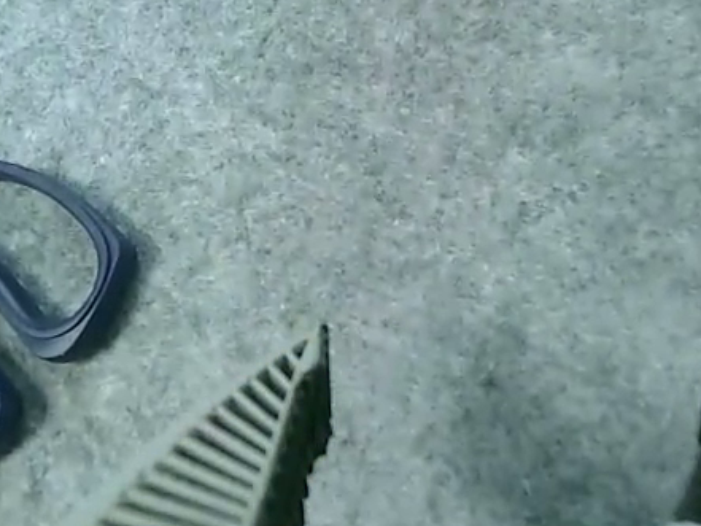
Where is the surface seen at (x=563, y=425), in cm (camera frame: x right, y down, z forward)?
(4.2, 3.2, 14.1)

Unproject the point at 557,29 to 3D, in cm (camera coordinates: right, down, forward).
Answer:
(4.8, -5.4, 16.1)

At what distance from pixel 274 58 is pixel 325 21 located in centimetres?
1.6

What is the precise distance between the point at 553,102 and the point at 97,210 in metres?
0.114

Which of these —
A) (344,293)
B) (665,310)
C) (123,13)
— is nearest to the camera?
(665,310)

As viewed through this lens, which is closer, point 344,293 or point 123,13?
point 344,293

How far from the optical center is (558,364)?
14.4 centimetres

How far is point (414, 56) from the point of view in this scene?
0.170m

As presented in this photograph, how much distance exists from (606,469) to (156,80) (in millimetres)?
142

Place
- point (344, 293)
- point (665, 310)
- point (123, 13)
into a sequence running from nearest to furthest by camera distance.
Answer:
point (665, 310) → point (344, 293) → point (123, 13)

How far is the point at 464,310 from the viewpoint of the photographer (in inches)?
5.98

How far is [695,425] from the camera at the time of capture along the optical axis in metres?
0.134

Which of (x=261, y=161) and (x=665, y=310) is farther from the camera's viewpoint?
(x=261, y=161)

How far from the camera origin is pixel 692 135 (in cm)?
14.7

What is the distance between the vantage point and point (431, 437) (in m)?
0.148

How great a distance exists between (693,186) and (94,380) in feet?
0.459

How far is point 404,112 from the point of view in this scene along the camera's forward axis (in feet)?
0.548

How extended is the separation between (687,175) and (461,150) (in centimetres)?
4.8

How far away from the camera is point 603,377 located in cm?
14.1

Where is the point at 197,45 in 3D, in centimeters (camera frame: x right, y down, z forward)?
(-4.0, -5.7, 18.8)

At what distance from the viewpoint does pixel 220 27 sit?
0.616ft

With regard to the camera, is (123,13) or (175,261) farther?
(123,13)

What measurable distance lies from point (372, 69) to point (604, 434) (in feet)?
0.321
